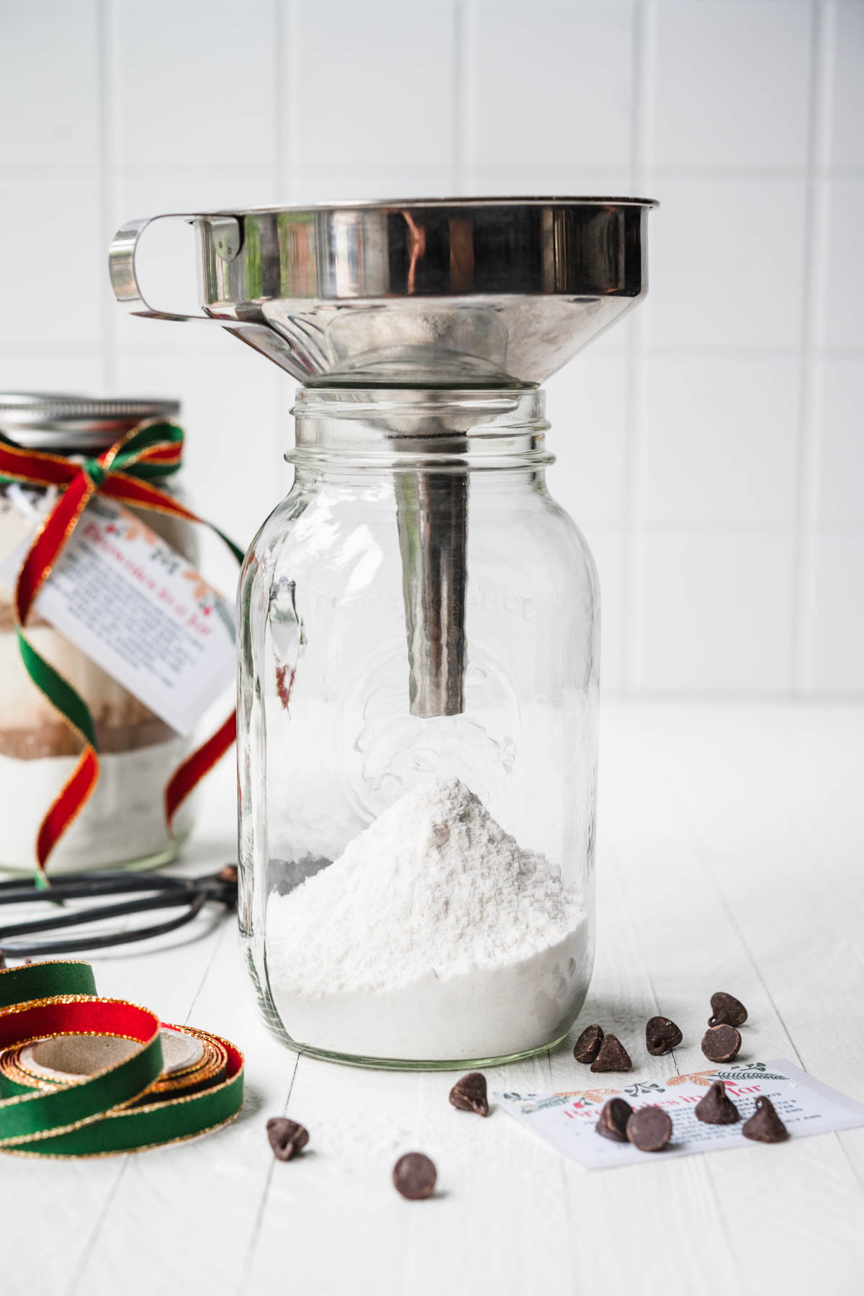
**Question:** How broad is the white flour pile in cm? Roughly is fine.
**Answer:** 8 cm

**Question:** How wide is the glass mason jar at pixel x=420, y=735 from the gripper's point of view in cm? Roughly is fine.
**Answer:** 10 cm

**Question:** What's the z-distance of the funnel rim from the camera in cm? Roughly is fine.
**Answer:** 49 cm

